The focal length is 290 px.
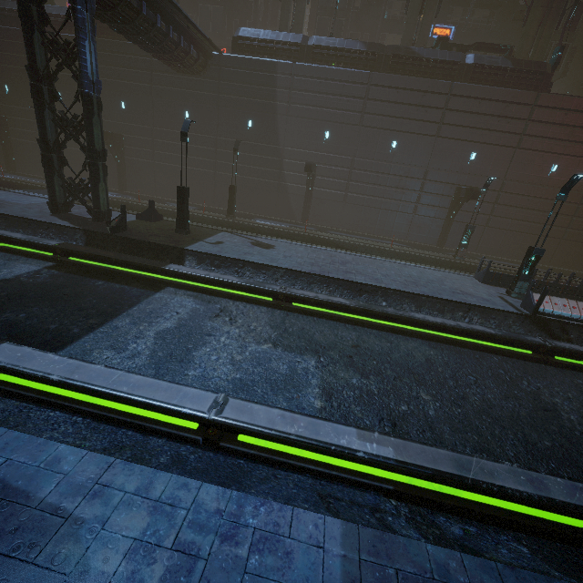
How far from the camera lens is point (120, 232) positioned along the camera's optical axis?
14.5 meters

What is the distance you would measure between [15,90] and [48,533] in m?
39.4

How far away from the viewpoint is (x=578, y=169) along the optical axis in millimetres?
22266

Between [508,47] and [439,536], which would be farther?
[508,47]

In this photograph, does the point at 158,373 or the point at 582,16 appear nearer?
the point at 158,373

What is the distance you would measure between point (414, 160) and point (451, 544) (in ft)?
83.4

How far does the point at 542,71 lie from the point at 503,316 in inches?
828

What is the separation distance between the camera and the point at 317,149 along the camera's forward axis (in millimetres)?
24672

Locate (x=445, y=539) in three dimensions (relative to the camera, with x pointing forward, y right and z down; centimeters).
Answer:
(441, 234, 376)

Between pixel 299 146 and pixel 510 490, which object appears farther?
pixel 299 146

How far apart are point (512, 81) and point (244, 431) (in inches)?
1160

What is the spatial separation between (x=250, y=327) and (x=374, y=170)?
20088mm

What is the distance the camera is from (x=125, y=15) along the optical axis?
15273 millimetres

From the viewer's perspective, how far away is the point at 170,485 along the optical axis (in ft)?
12.5

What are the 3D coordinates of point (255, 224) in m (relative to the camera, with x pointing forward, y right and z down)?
(22.16, -2.73, -5.09)

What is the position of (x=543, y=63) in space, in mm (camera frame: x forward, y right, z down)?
(21109, 18240, -16525)

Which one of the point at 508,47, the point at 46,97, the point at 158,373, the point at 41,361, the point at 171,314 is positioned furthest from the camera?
the point at 508,47

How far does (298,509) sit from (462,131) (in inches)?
1076

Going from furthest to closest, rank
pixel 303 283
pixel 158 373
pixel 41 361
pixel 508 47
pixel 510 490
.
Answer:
pixel 508 47
pixel 303 283
pixel 158 373
pixel 41 361
pixel 510 490

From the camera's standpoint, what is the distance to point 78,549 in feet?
10.1

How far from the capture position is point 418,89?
21969 millimetres

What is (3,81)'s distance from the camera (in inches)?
1059

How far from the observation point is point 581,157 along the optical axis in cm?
2184
